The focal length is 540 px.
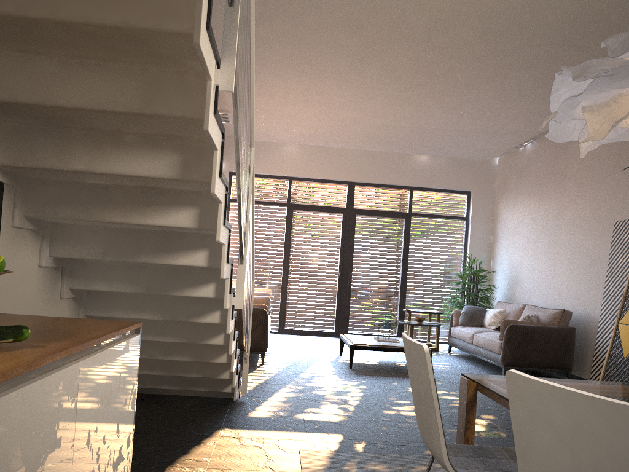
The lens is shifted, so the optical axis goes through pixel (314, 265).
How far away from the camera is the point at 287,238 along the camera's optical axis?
1006 cm

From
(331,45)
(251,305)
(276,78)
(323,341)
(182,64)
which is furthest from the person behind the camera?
(323,341)

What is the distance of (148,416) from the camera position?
159 inches

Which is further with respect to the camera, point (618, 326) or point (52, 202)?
point (618, 326)

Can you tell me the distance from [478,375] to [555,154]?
21.5ft

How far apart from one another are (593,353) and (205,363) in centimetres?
503

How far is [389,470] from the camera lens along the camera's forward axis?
322 cm

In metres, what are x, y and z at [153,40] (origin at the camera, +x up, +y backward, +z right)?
(0.69, -1.66, -0.49)

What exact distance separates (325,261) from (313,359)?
10.6 ft

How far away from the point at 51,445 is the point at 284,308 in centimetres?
864

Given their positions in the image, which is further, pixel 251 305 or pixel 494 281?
pixel 494 281

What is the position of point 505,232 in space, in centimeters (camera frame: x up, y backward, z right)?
(60, -964, 339)

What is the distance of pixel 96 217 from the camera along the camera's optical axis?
2424mm

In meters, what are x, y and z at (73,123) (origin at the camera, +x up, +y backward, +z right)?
(0.54, -2.06, -0.91)

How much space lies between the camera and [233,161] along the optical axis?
991 centimetres

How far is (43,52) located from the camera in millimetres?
1818

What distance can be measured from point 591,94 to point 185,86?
140 centimetres

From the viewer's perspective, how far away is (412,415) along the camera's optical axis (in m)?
4.60

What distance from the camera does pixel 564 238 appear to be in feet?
25.0

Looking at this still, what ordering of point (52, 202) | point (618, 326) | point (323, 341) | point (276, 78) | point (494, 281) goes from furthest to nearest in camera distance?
point (494, 281) → point (323, 341) → point (276, 78) → point (618, 326) → point (52, 202)

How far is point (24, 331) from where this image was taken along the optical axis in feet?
4.60

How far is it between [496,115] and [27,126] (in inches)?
253

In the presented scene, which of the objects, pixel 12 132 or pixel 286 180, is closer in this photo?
pixel 12 132
